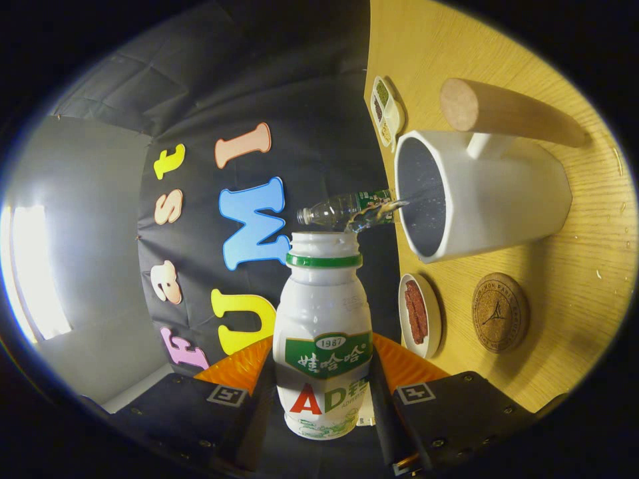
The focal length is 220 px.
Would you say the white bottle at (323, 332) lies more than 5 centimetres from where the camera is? Yes
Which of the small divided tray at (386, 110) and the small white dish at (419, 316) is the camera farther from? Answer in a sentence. The small divided tray is farther.
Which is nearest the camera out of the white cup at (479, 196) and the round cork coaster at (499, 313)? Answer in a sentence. The white cup is closer.
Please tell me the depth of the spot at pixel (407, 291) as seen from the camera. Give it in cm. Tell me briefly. Depth: 33.4 centimetres.
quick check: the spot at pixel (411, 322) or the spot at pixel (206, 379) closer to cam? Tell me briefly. The spot at pixel (206, 379), I think.
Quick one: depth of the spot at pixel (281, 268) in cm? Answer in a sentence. The depth is 78.4 centimetres.
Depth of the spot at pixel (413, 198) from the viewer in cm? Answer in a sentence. The spot at pixel (413, 198) sits about 10.7 centimetres away.
